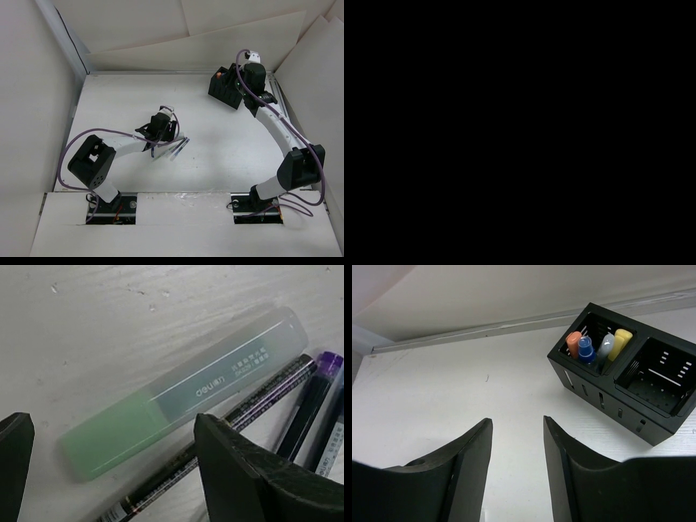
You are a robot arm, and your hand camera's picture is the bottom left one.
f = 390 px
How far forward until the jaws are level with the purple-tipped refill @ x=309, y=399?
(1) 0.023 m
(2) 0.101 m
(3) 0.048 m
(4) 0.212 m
(1) 0.023 m
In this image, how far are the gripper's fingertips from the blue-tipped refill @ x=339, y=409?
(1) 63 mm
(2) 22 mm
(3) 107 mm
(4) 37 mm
(3) 107 mm
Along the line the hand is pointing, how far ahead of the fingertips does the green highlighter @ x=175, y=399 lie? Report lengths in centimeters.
1.8 cm.
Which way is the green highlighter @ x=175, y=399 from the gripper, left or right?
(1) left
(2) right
(2) right
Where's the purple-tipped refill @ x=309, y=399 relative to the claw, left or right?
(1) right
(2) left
(1) right
